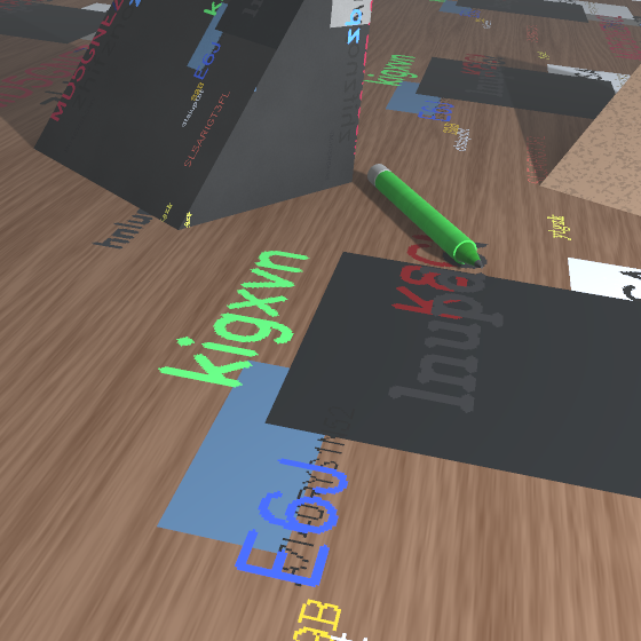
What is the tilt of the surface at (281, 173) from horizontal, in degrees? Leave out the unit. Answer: 90
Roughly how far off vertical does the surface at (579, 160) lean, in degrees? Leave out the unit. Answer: 70
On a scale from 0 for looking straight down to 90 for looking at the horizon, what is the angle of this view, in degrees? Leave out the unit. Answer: 61
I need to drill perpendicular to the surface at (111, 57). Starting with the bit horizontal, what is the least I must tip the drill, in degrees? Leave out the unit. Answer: 36
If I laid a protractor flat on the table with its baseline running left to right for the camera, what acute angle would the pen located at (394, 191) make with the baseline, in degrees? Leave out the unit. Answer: 70
